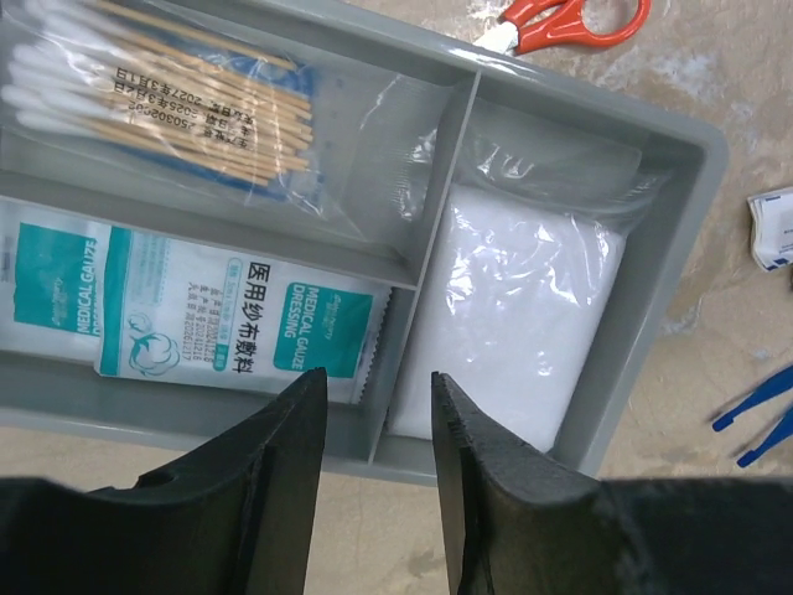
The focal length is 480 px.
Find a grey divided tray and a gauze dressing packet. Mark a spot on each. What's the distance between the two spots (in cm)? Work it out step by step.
Grey divided tray: pixel (45, 396), depth: about 15.7 cm
Gauze dressing packet: pixel (200, 315), depth: about 17.0 cm
Difference across the image: about 5.3 cm
Depth difference = 17.0 - 15.7 = 1.3 cm
Straight-line distance = sqrt(difference across the image^2 + depth difference^2) = sqrt(5.3^2 + 1.3^2) = 5.5 cm
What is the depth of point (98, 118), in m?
0.146
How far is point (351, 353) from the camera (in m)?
0.186
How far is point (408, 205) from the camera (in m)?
0.179
